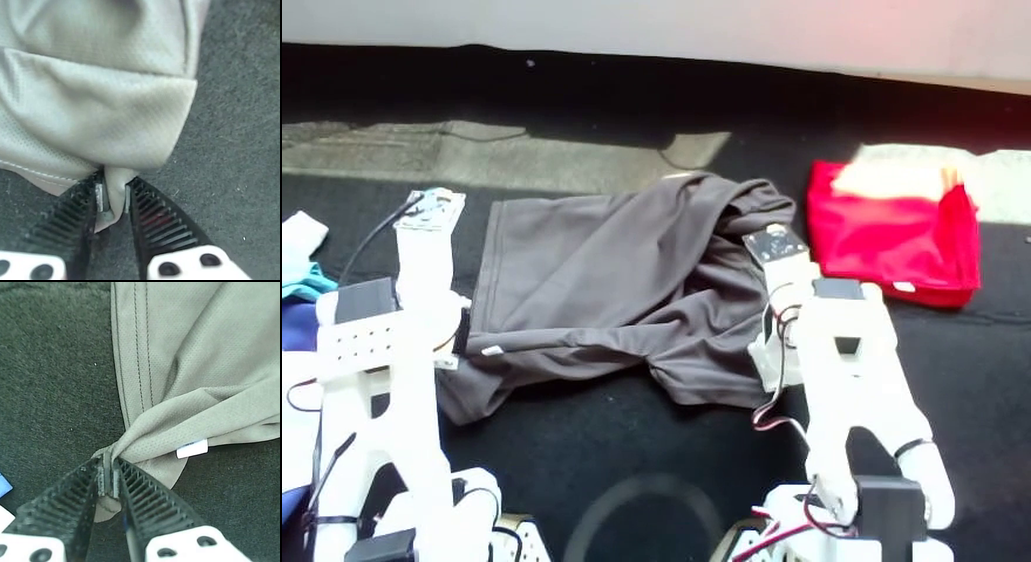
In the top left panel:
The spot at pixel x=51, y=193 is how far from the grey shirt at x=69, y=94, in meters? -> roughly 0.056 m
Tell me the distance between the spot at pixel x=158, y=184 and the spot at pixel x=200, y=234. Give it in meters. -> About 0.061 m, straight-line.
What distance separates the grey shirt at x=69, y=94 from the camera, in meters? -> Roughly 0.123 m.
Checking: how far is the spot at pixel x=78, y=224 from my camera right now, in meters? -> It's about 0.094 m away.
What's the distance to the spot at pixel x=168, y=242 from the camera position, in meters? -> Roughly 0.089 m.
